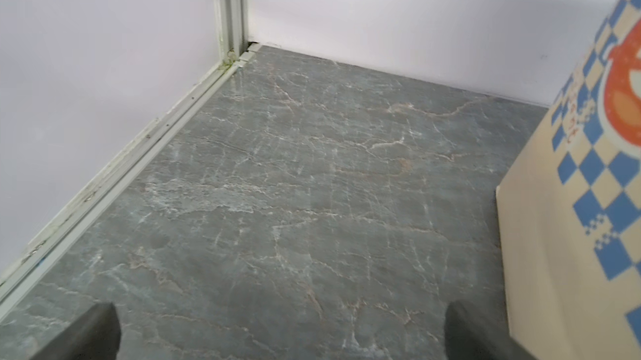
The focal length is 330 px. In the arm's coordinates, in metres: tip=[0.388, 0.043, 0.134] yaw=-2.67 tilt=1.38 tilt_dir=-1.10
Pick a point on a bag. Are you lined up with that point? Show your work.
Bag: pixel (639, 202)
Where the gripper would land, going straight down: below the image
Gap right in the image ≈ 0.130 m
Gap up in the image ≈ 0.035 m
Image right, in the arm's axes = (cos(yaw), sin(yaw)) = (cos(-2.67), sin(-2.67)) = (-0.891, -0.454)
Image up, in the arm's axes = (-sin(yaw), cos(yaw)) = (0.454, -0.891)
Move = gap right × image right + gap up × image up = 0.130 × (-0.891, -0.454) + 0.035 × (0.454, -0.891) = (-0.100, -0.090) m
Goal = tip + move = (0.388, 0.043) + (-0.100, -0.090) = (0.288, -0.047) m
Length of the move = √((-0.100)² + (-0.090)²) = 0.135 m
Lined up (within 0.02 m)? 0.135 ≥ 0.02, so no
